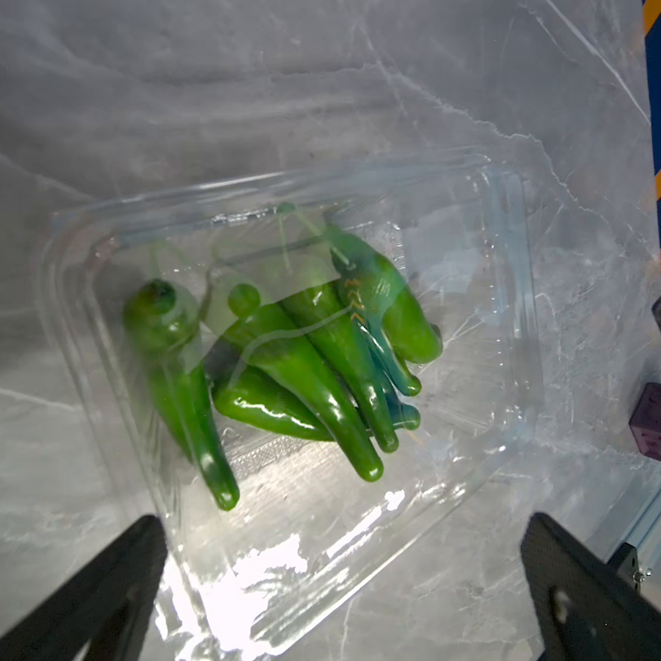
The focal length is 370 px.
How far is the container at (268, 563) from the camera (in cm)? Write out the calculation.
Actual size: about 22.3 cm
Edges: (269, 174), (338, 606)
Size in pixels = sqrt((338 - 269)^2 + (606 - 174)^2) = 437 px
Depth = focal length * actual size / size in pixels = 370 * 22.3 / 437 = 18.9 cm
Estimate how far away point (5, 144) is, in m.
0.13
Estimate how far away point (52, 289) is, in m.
0.14
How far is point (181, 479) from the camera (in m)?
0.16
